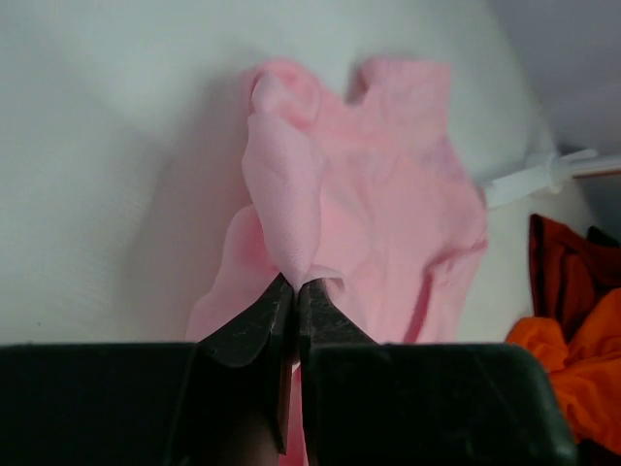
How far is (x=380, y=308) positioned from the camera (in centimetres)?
27.7

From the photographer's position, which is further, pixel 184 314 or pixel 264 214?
pixel 184 314

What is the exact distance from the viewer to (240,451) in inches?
2.48

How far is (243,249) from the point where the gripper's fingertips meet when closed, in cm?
4.1

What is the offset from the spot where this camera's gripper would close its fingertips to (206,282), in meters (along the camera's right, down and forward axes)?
(-0.052, 0.008, 0.055)

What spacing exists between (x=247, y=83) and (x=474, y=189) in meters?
0.249

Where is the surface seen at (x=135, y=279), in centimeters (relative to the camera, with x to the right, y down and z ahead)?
(-8.6, 2.0, 18.2)

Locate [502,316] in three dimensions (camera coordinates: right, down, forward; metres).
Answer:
(0.208, 0.086, 0.416)

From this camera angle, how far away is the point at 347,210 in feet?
0.855

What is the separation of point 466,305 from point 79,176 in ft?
1.100

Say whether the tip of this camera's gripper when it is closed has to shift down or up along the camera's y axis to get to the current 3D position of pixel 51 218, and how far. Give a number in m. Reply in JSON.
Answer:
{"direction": "up", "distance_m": 0.025}

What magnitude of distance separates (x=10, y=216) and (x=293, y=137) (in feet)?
0.420

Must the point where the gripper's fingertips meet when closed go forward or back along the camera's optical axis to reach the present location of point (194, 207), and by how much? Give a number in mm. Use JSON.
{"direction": "forward", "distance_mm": 54}

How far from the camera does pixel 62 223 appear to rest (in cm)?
16.5

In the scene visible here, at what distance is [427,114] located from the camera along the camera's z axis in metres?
0.333

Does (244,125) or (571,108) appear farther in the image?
(571,108)

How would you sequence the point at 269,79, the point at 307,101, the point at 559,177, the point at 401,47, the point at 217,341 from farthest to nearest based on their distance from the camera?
1. the point at 559,177
2. the point at 401,47
3. the point at 307,101
4. the point at 269,79
5. the point at 217,341

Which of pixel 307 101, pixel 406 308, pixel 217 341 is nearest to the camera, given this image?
pixel 217 341

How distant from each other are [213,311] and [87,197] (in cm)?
7.8

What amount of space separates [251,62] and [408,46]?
0.176m

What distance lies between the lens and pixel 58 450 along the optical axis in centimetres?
2.9

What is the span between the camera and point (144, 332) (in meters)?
0.183

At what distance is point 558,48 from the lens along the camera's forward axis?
478 millimetres

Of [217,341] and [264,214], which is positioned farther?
[264,214]

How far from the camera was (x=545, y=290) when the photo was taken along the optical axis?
46.2 centimetres

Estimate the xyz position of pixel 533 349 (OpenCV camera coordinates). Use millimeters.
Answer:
(239, 120, 409)
